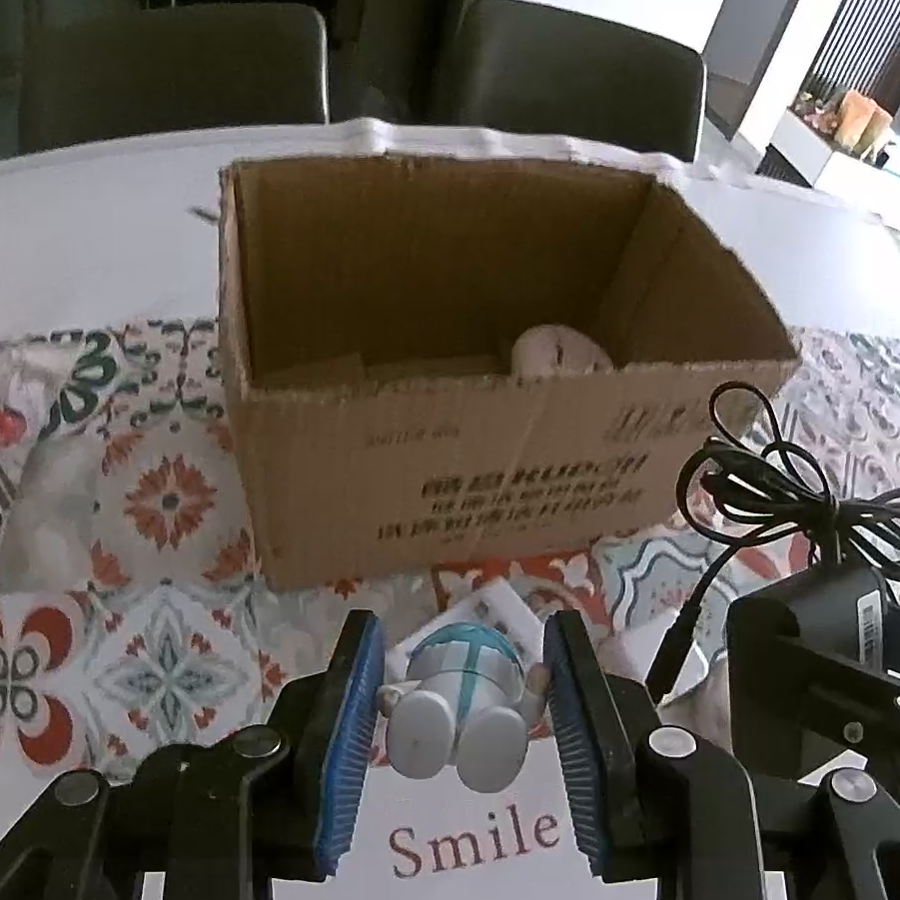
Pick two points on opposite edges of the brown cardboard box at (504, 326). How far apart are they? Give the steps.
Actual span ≈ 20.0 cm
Opposite edges: (481, 160), (537, 551)
Span in the image = √((537 - 481)² + (551 - 160)²) = 395 px
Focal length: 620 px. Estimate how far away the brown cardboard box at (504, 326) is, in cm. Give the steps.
Depth = focal length × actual span / span in the image = 620 × 20.0 / 395 = 31.4 cm
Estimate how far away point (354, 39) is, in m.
1.325
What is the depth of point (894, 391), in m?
0.503
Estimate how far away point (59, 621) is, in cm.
26.2
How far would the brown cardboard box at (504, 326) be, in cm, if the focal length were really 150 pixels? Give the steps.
Depth = focal length × actual span / span in the image = 150 × 20.0 / 395 = 7.6 cm
